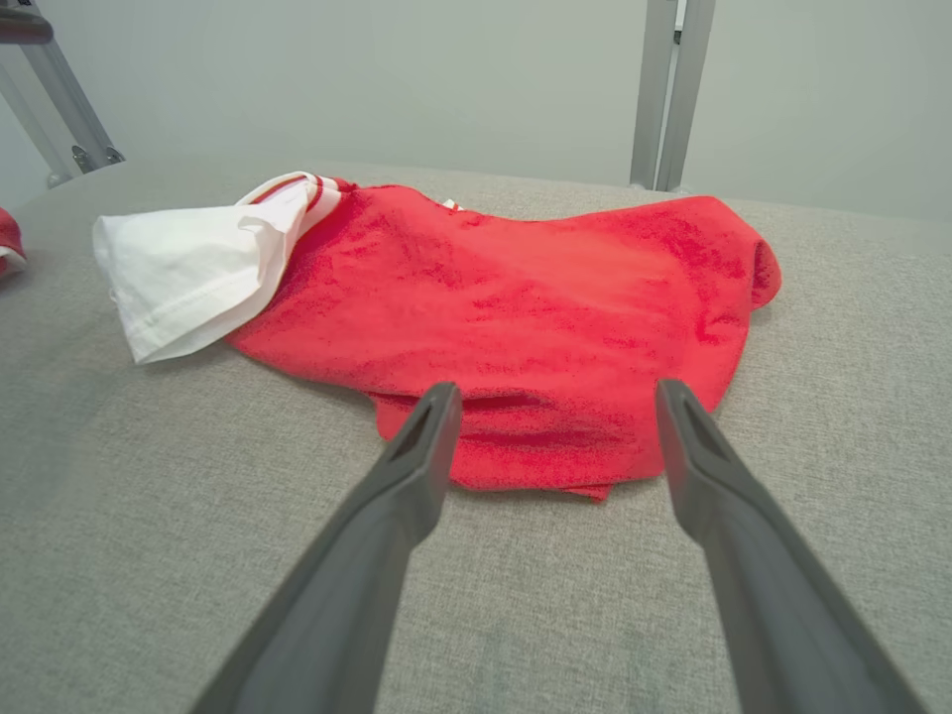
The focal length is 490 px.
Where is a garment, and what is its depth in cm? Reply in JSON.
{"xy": [541, 310], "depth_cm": 22.7}
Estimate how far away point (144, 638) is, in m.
0.181
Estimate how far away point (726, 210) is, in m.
0.278
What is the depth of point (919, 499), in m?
0.207
